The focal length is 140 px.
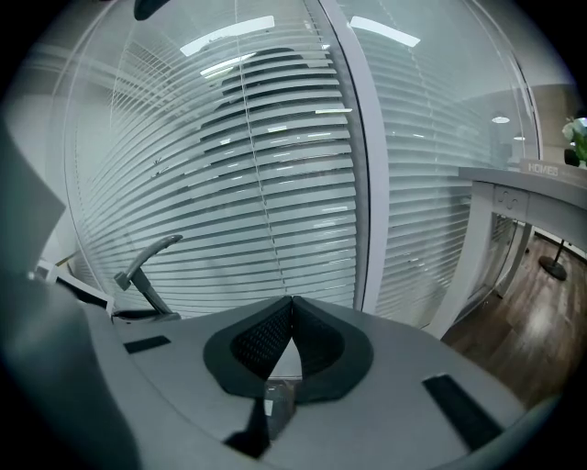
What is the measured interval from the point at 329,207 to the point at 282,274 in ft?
0.500

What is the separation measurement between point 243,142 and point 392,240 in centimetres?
30.4

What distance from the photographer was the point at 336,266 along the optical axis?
0.831ft

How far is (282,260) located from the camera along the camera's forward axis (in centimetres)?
25.0

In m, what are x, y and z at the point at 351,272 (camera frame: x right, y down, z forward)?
(0.112, 0.078, 0.256)

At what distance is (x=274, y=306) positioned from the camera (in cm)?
8.6

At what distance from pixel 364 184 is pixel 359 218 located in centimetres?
5.8

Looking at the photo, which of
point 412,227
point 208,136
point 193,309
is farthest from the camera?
point 193,309

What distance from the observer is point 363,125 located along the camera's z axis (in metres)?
0.150

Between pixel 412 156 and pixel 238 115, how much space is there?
29.3cm

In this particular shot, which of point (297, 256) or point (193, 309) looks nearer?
point (297, 256)

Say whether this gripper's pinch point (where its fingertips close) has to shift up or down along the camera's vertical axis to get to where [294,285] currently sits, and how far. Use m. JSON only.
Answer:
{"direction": "down", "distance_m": 0.055}

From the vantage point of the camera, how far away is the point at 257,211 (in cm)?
22.3

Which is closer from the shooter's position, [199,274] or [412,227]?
[412,227]

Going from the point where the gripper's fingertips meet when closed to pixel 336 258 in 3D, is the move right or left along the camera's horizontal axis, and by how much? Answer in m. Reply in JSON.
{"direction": "right", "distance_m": 0.083}

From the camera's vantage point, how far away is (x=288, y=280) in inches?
10.43

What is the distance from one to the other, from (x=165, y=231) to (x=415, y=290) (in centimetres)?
60.7

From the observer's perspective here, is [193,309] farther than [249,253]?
Yes

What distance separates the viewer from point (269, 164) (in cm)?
19.9

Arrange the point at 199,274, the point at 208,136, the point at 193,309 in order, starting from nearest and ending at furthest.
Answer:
the point at 208,136
the point at 199,274
the point at 193,309

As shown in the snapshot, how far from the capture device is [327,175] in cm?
20.1

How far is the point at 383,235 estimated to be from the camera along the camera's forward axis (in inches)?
7.71

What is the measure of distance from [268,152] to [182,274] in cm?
32.5

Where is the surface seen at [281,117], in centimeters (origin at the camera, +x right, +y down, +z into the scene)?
(-2.1, -17.4, 17.3)

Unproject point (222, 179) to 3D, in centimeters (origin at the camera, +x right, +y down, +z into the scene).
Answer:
(-11.8, -8.7, 20.4)

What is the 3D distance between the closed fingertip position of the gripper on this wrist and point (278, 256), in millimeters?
143

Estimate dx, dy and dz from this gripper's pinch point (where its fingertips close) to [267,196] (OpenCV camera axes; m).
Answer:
(-0.037, -0.110, 0.109)
